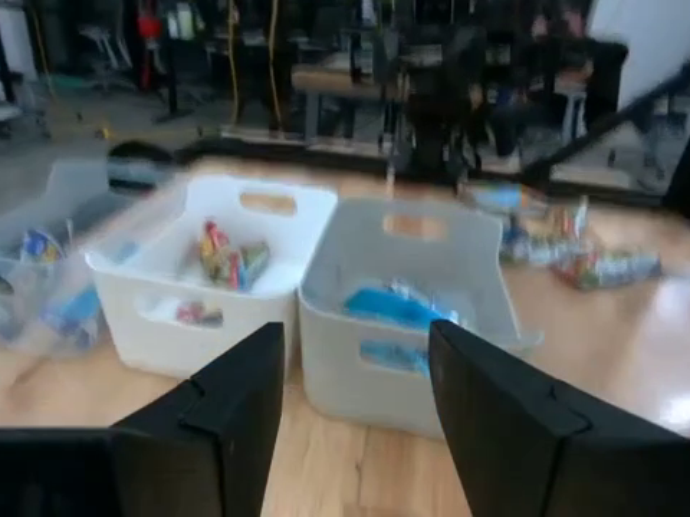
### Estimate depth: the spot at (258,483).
79 millimetres

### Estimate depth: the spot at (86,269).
283 millimetres

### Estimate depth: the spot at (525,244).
498 millimetres

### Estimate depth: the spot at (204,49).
3639 millimetres

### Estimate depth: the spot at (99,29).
3700 millimetres

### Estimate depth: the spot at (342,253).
422 millimetres

